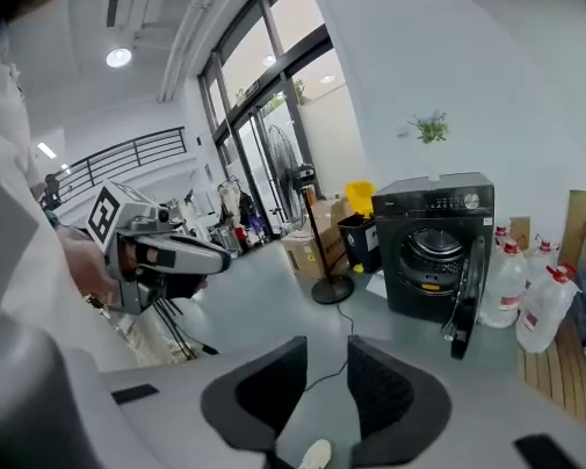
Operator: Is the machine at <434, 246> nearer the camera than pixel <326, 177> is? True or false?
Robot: True
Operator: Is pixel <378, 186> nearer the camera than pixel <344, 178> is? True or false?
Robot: True
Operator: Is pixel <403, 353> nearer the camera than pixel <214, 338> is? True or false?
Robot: True
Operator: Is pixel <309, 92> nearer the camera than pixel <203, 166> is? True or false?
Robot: True
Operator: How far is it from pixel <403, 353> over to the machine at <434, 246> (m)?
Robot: 0.97 m
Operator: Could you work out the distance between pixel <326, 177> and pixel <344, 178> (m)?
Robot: 0.28 m
